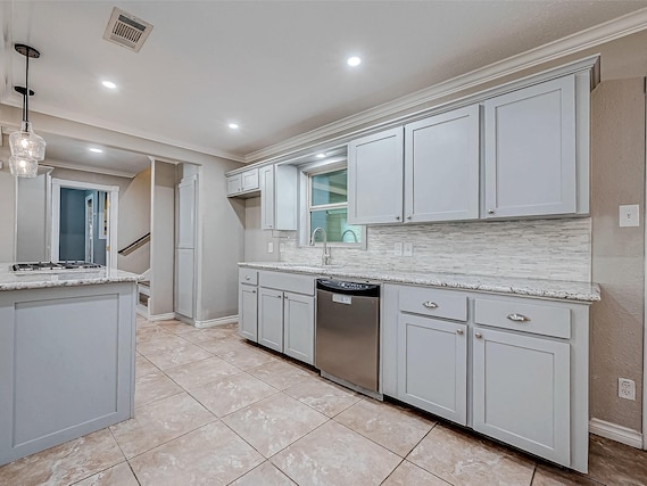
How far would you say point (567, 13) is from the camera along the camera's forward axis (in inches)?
74.5

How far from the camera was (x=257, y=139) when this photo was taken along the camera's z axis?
4073 millimetres

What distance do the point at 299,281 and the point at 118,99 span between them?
2397 mm

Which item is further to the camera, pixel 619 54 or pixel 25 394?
pixel 619 54

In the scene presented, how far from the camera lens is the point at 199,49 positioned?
2.23m

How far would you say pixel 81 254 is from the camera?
279 inches

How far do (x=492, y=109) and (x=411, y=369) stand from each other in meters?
1.80

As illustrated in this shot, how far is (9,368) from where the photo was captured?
1.62 meters

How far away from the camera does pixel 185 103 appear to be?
305 cm

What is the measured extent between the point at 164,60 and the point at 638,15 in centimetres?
305

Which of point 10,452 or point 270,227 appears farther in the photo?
point 270,227

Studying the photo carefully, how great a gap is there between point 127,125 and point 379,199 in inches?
117

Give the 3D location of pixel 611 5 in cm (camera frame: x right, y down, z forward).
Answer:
(162, -134, 183)

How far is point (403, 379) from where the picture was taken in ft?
7.26

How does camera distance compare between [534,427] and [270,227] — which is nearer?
[534,427]

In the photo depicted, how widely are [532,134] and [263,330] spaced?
2.82m

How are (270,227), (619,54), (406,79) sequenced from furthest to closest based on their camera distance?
(270,227) → (406,79) → (619,54)

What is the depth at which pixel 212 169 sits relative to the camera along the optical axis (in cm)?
441

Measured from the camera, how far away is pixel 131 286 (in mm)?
2047

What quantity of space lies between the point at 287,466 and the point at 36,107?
379 centimetres

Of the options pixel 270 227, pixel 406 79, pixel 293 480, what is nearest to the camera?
pixel 293 480

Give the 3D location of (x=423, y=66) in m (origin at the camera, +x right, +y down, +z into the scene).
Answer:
(0.75, -1.33, 2.43)

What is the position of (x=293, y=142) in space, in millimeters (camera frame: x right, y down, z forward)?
(-380, -1279, 4067)
